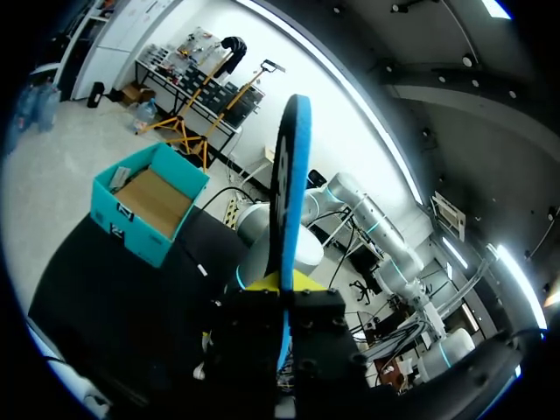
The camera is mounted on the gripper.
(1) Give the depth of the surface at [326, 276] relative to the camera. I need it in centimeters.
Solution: Maybe 315.4cm.
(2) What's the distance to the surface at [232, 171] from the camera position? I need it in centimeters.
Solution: I'd say 339.6cm.
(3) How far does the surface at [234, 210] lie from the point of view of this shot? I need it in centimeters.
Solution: The depth is 252.5cm.
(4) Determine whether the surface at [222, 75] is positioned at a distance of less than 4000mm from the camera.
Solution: yes
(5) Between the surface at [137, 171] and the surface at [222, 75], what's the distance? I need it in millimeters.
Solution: 2342mm or so.
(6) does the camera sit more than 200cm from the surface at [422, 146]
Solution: yes
